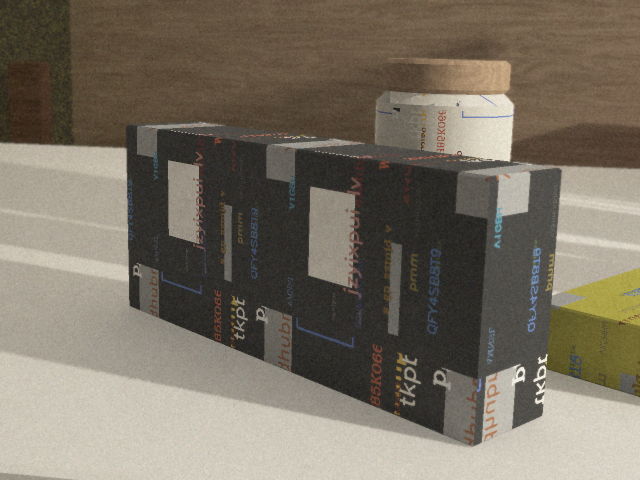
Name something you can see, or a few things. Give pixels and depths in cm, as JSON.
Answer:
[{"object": "box", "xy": [353, 265], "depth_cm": 31.4}]

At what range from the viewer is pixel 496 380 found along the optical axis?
28.7 centimetres

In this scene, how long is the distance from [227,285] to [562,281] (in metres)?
0.21

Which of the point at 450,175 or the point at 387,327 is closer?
the point at 450,175

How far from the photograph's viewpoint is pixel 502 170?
28.2cm

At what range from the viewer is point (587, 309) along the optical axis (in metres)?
0.35

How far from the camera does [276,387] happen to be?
13.08 inches

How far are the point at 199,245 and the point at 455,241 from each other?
0.14 m

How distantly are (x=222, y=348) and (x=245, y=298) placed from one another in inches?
1.04

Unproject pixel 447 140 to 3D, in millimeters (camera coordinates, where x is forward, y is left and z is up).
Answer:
(406, -57, 44)

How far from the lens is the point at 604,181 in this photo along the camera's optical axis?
0.90 metres

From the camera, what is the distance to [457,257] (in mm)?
280

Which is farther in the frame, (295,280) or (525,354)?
(295,280)

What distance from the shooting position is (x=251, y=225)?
0.35 metres

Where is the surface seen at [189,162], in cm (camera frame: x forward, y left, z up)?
(37.9, 5.4, 3.2)

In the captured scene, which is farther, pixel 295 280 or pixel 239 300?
pixel 239 300

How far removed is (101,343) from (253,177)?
0.319 ft

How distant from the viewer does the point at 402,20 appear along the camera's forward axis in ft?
10.32
